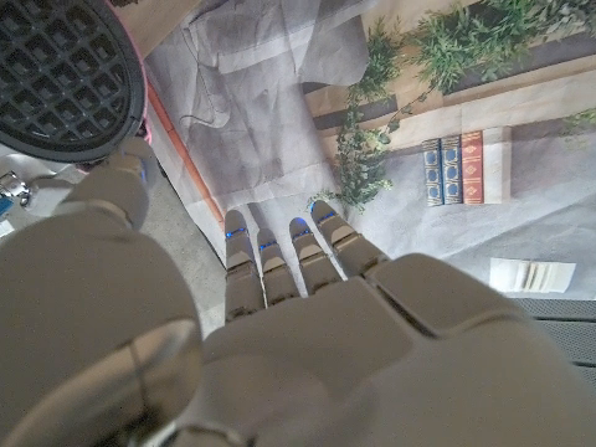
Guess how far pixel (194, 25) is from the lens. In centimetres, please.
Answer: Maybe 61.4 cm.
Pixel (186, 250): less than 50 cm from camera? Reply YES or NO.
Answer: NO
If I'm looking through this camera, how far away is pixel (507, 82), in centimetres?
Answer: About 47.9 cm from the camera.
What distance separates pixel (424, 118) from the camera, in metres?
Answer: 0.546 m, roughly.
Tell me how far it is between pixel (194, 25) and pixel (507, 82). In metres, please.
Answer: It's about 0.616 m.
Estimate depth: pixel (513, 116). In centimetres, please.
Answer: 49.8 cm or so.
